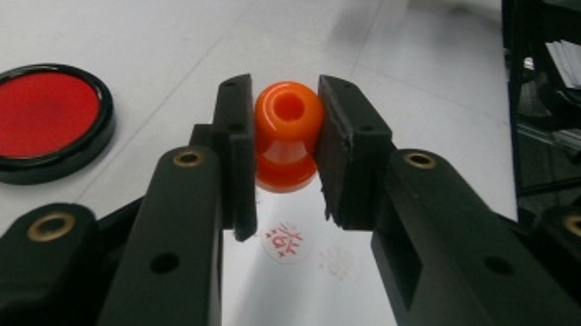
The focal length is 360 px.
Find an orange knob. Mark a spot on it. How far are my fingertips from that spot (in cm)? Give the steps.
Where the fingertips would meet: pixel (275, 125), depth ≈ 10.8 cm
Orange knob: pixel (287, 105), depth ≈ 9.3 cm
Ahead = object depth - fingertip depth = 9.3 - 10.8 = -1.5 cm
Right of the fingertips ≈ 0.2 cm
Down from the fingertips ≈ -0.5 cm
Straight-line distance = sqrt(ahead^2 + right^2 + down^2) = sqrt((-1.5)^2 + 0.2^2 + (-0.5)^2) = 1.6 cm
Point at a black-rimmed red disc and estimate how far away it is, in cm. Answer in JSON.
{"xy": [33, 124], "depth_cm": 16.7}
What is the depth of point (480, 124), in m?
0.230
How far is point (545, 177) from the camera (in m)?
1.149
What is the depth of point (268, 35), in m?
0.257
